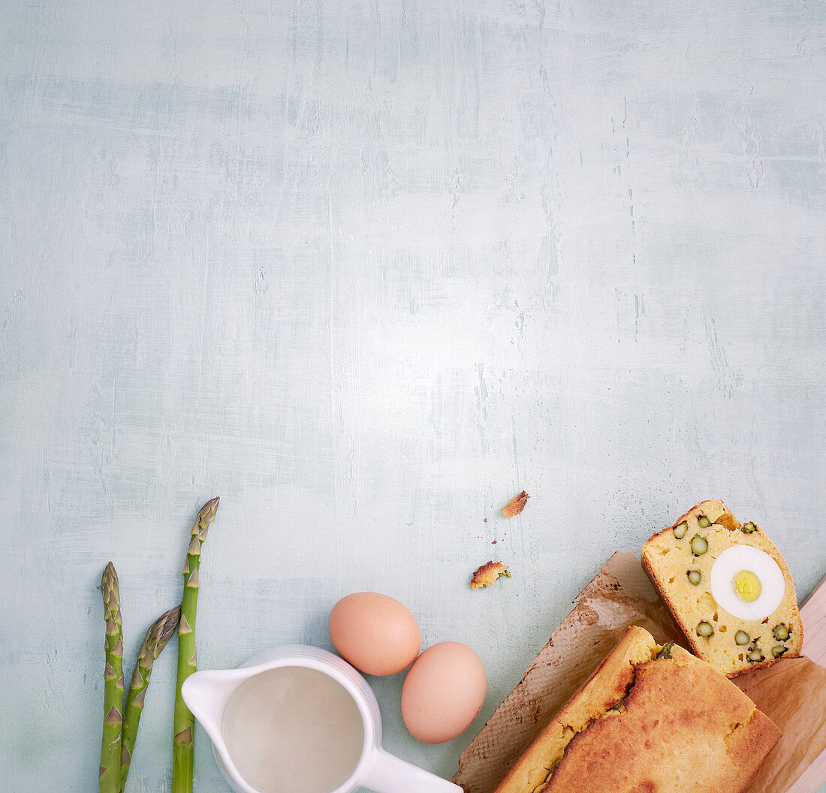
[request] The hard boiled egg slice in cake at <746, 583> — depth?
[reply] 44.4 centimeters from the camera.
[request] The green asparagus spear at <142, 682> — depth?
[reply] 46.6 centimeters from the camera.
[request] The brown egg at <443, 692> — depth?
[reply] 42.3 centimeters from the camera.
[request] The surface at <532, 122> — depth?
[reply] 50.9 centimeters from the camera.
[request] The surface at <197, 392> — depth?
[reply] 49.2 centimeters from the camera.
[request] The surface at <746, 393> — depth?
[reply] 49.8 centimeters from the camera.
